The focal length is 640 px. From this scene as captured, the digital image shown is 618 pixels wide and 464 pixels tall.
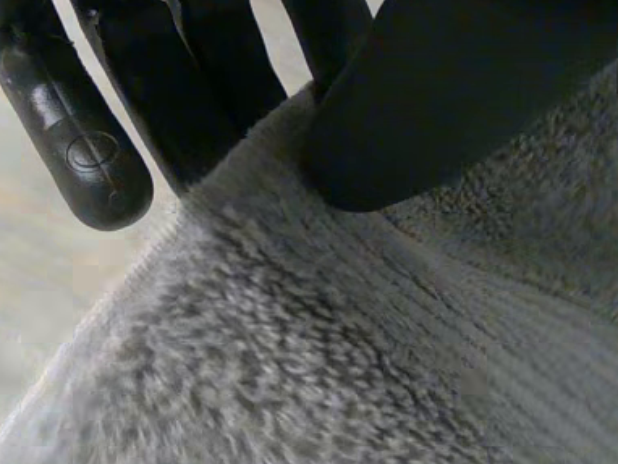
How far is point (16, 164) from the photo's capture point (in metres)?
0.64

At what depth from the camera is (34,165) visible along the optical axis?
2.099 ft

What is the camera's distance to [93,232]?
65.8 cm

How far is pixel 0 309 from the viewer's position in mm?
641

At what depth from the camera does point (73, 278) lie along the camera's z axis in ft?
2.15

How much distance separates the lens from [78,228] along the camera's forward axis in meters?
0.65

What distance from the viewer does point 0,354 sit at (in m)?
0.64

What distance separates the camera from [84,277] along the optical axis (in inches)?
25.90
